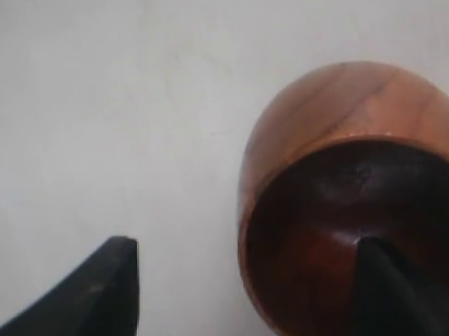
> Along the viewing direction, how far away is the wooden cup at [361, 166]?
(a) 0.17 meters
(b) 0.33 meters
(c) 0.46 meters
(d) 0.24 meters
a
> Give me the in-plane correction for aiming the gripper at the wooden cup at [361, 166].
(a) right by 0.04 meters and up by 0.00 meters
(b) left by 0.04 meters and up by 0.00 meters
a
